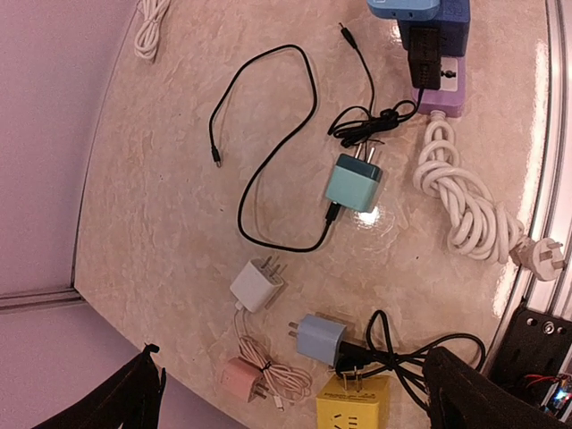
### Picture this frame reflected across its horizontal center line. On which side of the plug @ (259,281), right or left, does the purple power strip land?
right

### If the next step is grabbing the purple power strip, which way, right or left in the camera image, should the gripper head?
right

